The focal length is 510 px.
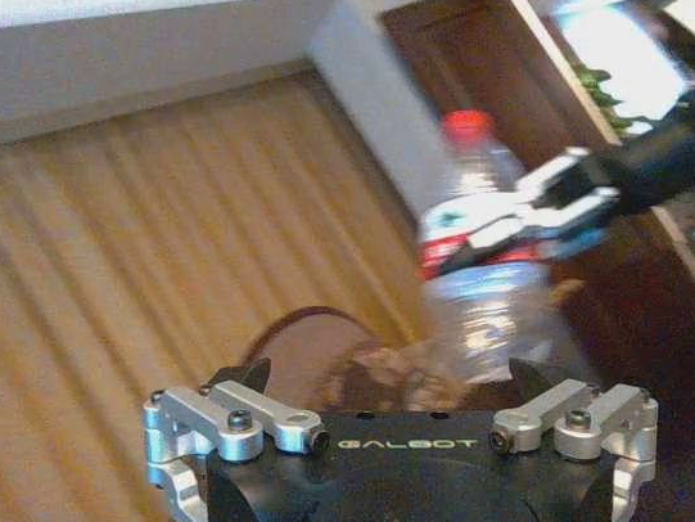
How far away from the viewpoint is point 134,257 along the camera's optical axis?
6.908 feet

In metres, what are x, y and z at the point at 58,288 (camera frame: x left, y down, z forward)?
(1.077, 0.102, 1.914)

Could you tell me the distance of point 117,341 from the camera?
1.935 meters

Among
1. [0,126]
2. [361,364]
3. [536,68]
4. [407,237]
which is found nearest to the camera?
[361,364]

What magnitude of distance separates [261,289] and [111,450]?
864mm

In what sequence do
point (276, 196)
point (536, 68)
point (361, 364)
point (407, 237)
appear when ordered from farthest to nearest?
point (407, 237) → point (276, 196) → point (536, 68) → point (361, 364)

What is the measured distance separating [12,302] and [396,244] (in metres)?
1.766

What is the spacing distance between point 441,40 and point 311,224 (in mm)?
1058

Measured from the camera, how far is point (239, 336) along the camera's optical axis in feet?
7.259

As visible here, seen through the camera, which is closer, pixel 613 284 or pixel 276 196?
pixel 613 284

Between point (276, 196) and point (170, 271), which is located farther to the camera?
point (276, 196)

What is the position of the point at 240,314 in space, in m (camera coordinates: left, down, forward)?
(0.467, 0.233, 2.244)

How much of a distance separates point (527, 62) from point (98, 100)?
6.040ft

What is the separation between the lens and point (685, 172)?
304 mm

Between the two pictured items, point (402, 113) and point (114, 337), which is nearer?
point (114, 337)

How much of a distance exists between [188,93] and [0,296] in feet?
3.918

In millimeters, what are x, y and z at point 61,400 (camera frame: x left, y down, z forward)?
(1001, 487, 1801)

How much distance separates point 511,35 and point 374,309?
1451mm

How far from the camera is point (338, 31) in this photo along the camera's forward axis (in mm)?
2327

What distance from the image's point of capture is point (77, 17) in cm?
155.4

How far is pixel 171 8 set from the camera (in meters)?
1.733

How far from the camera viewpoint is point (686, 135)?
0.295 m

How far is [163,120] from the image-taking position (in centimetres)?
240.4
